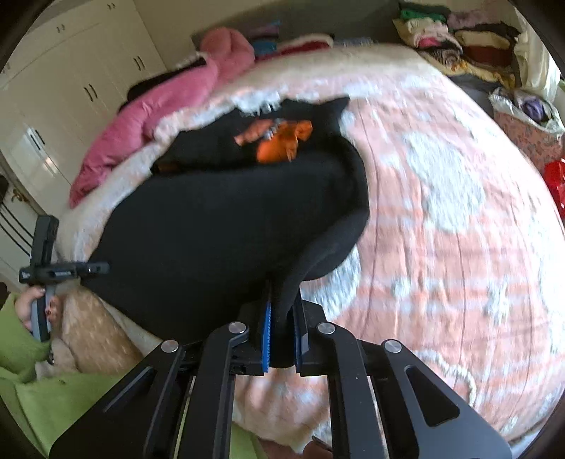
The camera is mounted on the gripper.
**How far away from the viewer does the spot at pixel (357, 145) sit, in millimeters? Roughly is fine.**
250

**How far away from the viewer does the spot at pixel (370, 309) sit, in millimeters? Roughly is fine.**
137

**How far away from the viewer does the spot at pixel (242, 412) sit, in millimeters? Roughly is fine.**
124

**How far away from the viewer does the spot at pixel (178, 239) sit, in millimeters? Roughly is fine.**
231

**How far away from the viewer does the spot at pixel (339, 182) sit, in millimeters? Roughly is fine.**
201

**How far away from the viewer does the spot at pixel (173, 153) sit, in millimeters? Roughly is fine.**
367

